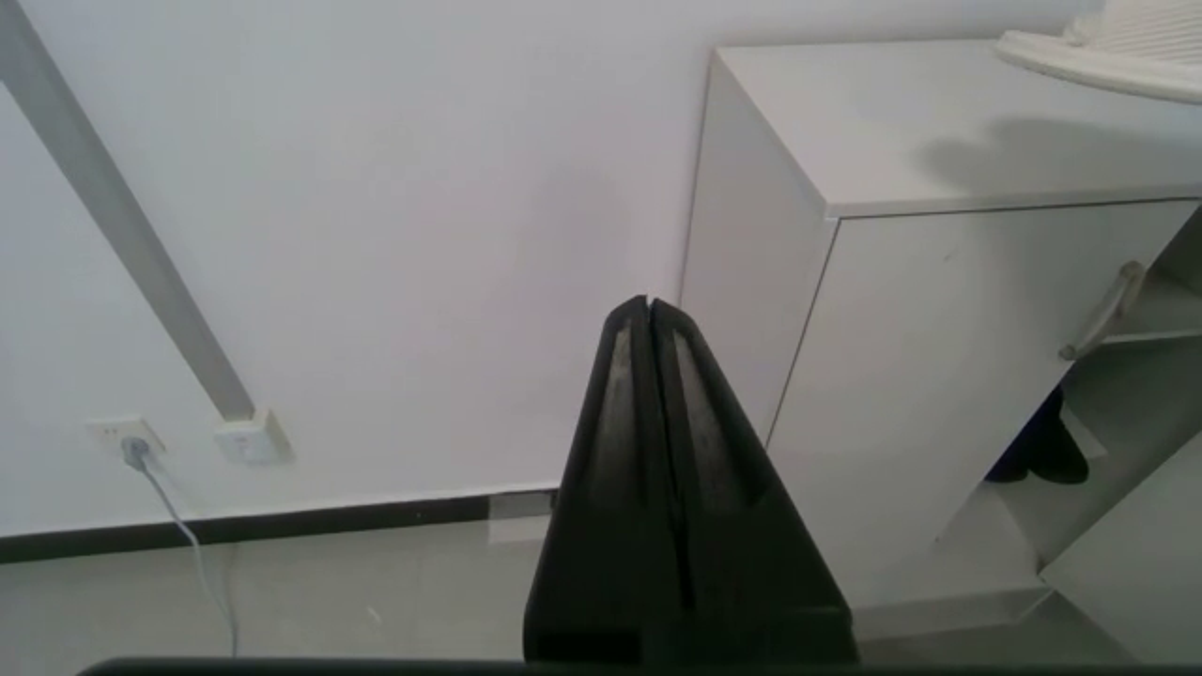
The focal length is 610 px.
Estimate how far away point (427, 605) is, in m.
1.052
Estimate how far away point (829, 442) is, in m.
0.609
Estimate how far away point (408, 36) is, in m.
0.559
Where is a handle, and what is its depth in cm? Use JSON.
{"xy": [1133, 273], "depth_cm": 46.8}
